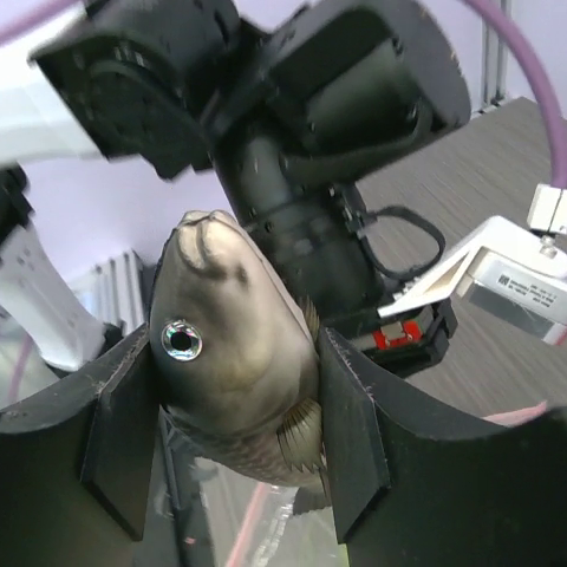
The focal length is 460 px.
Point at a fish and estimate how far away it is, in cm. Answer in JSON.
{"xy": [233, 339], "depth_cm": 11.7}
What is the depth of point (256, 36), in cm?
21.7
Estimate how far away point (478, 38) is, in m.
0.753
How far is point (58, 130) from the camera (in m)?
0.221
